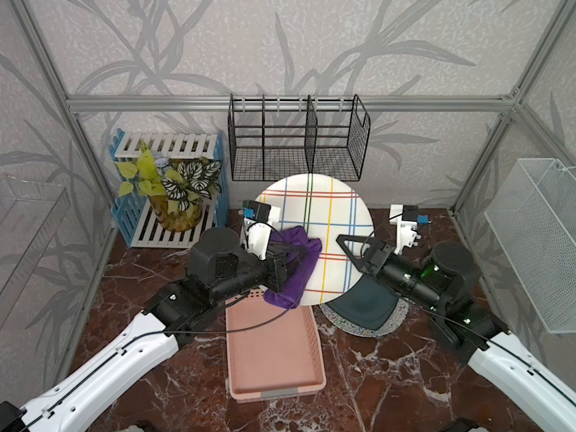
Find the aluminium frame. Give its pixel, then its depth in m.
(295, 102), 0.938 m
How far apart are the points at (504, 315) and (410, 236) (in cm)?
62.7
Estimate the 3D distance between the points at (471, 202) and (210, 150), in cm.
87.2
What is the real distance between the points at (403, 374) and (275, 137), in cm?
73.1
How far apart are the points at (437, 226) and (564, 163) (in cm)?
42.0
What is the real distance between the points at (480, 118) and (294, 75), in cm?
54.6
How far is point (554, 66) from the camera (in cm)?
85.6
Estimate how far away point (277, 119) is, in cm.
102.4
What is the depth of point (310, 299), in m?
0.66
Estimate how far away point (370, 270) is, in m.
0.59
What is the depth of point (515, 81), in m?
0.94
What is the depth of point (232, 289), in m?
0.56
